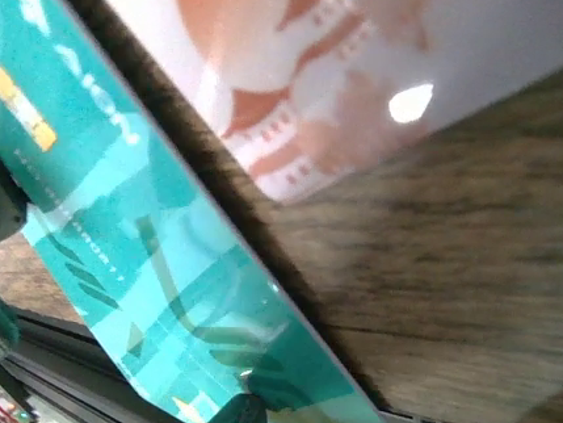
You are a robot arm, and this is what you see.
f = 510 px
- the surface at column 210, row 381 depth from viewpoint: 4 in
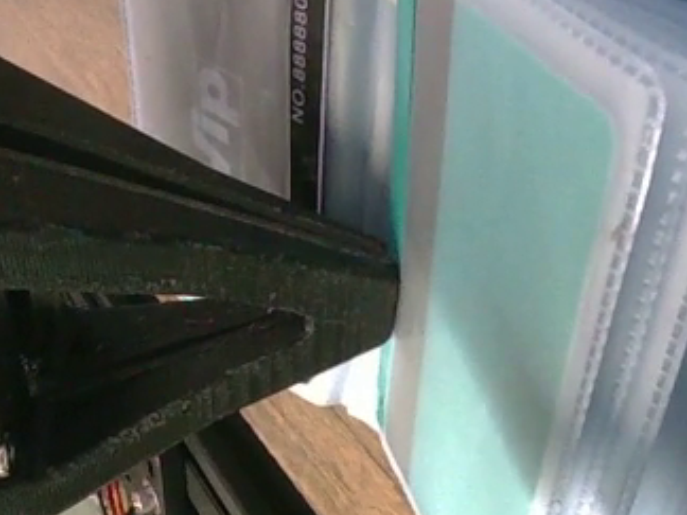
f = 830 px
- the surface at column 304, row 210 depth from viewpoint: 5 in
